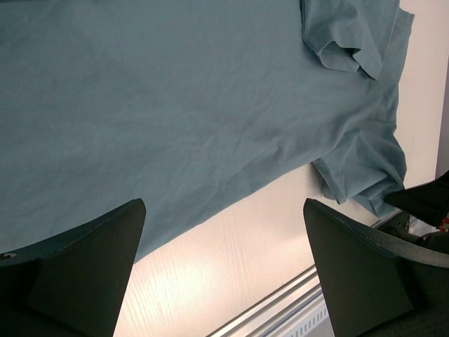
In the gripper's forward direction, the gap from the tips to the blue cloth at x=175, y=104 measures 0.140m.
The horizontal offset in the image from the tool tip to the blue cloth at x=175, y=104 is 0.047m left.
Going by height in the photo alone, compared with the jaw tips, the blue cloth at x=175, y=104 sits higher.
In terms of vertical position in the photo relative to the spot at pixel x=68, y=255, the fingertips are further up.
